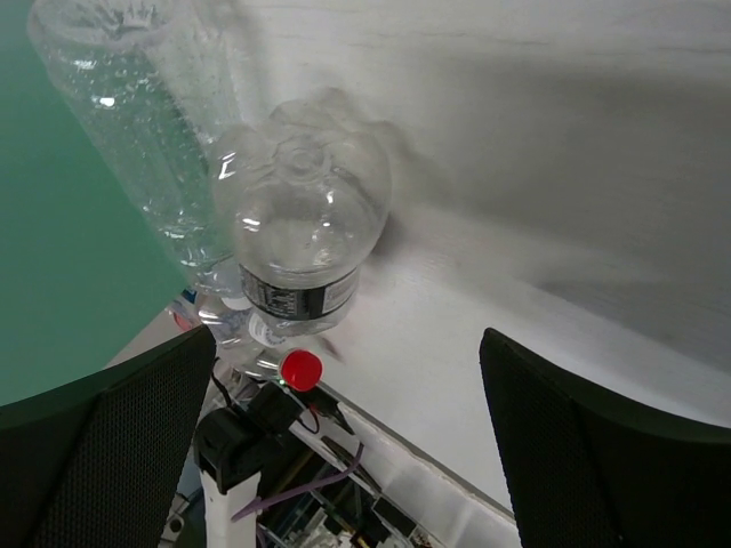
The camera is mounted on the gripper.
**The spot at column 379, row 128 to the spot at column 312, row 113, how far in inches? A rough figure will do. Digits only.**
1

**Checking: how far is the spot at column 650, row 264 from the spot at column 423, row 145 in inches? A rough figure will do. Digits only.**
3

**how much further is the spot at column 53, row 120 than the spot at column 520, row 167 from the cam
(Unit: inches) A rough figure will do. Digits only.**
3

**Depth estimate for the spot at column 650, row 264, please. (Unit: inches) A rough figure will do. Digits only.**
5

